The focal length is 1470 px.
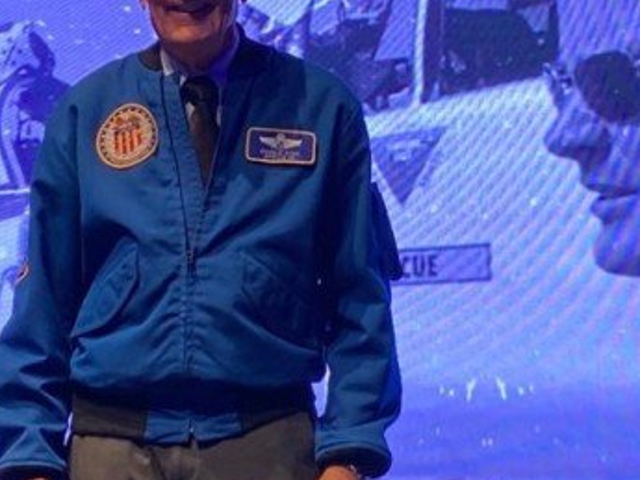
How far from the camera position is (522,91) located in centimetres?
310

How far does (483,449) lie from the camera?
10.1 feet

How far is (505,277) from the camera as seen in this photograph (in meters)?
3.06

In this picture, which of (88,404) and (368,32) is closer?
(88,404)

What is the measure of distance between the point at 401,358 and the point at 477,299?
0.21 metres

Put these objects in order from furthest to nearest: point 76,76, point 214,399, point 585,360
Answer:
point 76,76
point 585,360
point 214,399

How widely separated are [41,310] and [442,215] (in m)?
1.49

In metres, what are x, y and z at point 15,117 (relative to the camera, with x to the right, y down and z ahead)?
(-0.77, -0.31, 3.67)

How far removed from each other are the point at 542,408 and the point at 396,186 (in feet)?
1.87

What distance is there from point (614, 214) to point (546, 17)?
0.45 m

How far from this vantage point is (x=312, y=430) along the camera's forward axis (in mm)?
1723

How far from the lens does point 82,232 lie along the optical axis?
71.3 inches

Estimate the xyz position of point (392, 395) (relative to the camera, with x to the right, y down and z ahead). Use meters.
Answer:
(0.08, 0.18, 1.73)

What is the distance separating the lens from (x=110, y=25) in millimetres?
3549

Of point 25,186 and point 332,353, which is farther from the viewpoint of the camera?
point 25,186

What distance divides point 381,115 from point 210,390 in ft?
5.37

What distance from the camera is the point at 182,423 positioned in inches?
66.1

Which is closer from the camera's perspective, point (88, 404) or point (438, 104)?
point (88, 404)

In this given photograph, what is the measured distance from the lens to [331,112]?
6.01 feet

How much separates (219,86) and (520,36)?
142 cm

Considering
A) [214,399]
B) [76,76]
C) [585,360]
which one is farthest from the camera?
[76,76]

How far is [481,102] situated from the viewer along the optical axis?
10.3 ft

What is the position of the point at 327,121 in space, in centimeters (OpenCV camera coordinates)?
(1, -15, 182)
